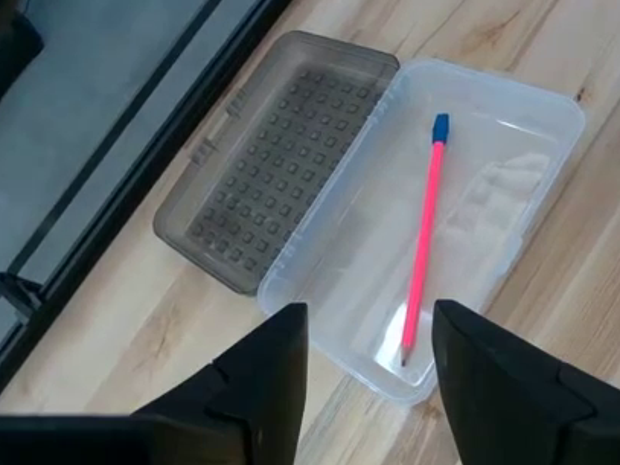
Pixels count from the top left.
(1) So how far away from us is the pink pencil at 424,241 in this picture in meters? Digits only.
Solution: 0.331
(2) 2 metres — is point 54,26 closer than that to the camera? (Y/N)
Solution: N
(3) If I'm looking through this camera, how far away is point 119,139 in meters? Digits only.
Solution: 2.080
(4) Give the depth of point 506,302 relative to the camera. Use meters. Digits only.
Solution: 0.306
